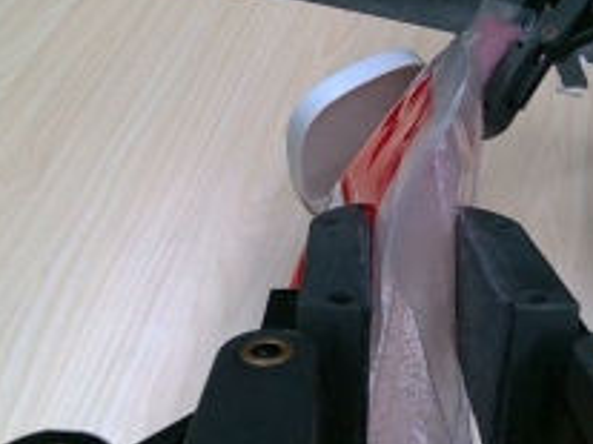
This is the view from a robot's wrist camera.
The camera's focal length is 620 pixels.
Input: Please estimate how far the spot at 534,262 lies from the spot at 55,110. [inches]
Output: approx. 18.5 inches
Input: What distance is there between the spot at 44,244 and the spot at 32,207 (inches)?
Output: approx. 1.3 inches
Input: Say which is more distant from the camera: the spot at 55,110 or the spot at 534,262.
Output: the spot at 55,110
